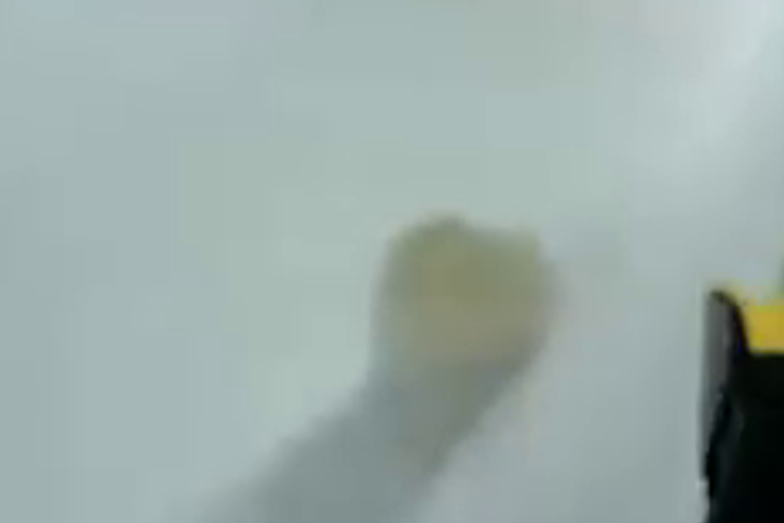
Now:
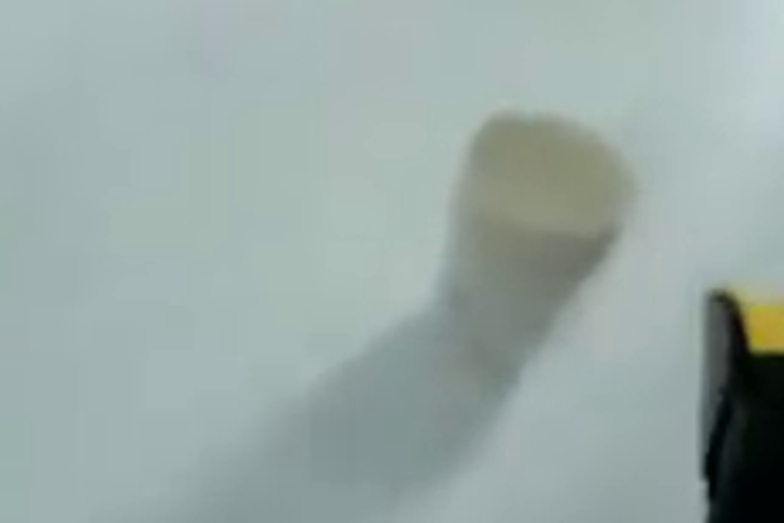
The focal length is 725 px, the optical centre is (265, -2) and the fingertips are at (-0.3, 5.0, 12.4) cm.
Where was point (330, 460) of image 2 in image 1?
out of view
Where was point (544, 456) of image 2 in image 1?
out of view
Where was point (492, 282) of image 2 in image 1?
[421, 374]
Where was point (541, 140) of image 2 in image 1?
[465, 240]
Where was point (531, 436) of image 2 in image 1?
[468, 517]
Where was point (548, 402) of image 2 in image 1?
[483, 487]
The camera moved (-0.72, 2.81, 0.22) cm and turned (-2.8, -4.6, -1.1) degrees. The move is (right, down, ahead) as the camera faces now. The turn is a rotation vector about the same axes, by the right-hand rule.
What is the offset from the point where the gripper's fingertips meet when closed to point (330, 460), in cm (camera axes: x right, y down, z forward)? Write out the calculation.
In image 1: out of view, so can't triangulate
Estimated depth ≈ 25.4 cm
Right of the camera ≈ 2.7 cm
Down from the camera ≈ 19.0 cm
From the fingertips = (right, down, depth) − fingertips = (2.7, 19.0, 25.4) − (-0.3, 5.0, 12.4) = (3.0, 14.0, 13.0) cm
Between the fingers? no
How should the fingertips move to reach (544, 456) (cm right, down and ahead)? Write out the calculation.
In image 1: out of view, so can't triangulate
Estimated depth ≈ 25.1 cm
Right of the camera ≈ 12.1 cm
Down from the camera ≈ 19.8 cm
From the fingertips = (right, down, depth) − fingertips = (12.1, 19.8, 25.1) − (-0.3, 5.0, 12.4) = (12.4, 14.8, 12.7) cm
Between the fingers? no
